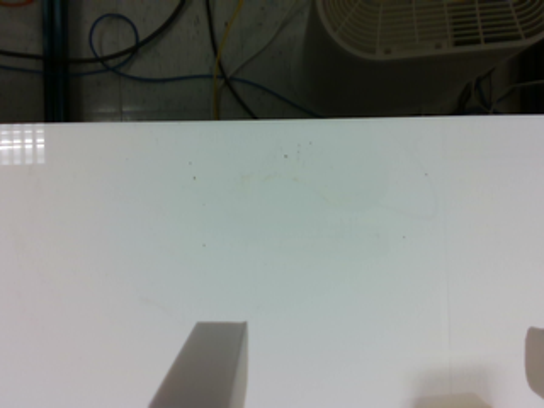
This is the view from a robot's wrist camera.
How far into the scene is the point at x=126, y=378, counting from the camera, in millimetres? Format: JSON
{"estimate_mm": 314}
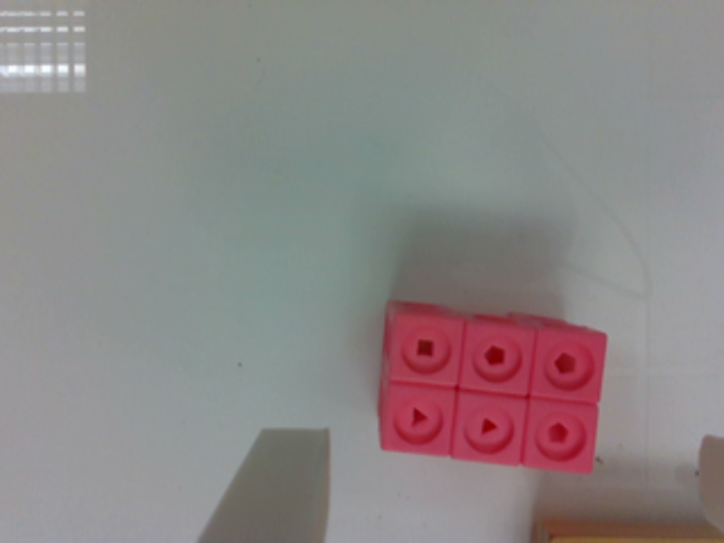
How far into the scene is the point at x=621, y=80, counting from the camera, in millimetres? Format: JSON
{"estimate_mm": 228}
